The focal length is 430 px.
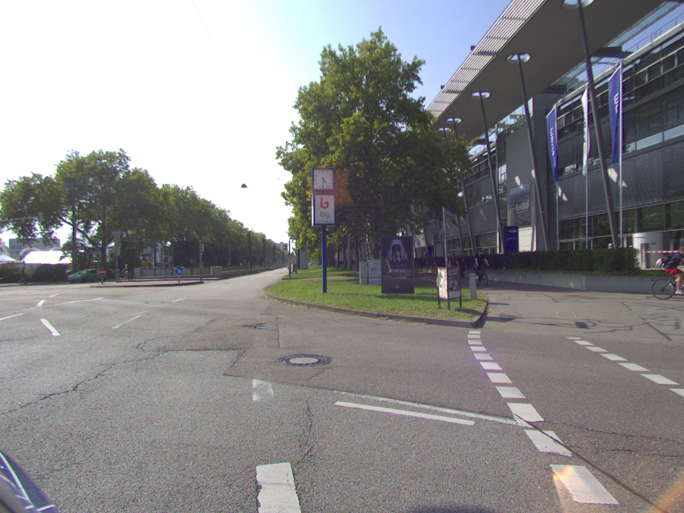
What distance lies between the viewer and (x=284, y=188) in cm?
3064

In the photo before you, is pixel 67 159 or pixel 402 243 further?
pixel 67 159

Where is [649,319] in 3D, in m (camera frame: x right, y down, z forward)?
(7.61, 1.52, 10.48)

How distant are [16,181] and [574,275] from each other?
58.1 meters

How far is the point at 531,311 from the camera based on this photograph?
12727 mm

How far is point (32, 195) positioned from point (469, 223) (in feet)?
168

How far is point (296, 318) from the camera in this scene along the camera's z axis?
12335 millimetres

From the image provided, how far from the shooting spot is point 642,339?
27.9ft

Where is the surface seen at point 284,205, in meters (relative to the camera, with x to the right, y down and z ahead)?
(-4.16, -3.59, 31.76)

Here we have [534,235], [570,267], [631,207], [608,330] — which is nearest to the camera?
[608,330]

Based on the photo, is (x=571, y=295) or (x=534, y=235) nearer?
(x=571, y=295)

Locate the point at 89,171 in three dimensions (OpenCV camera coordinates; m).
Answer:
(-32.82, -10.75, 57.27)

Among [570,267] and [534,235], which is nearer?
[570,267]

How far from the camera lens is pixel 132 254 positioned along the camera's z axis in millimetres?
70644

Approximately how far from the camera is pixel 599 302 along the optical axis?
1397cm

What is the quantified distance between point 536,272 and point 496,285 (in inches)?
86.5

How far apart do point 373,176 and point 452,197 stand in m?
5.95

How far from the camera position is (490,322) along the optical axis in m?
11.2

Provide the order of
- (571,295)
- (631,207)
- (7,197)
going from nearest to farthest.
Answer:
(571,295), (631,207), (7,197)

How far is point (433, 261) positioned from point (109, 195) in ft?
139

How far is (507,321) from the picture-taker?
1090cm

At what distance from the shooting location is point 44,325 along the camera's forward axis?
1016 cm

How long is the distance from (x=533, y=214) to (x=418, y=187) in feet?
77.7
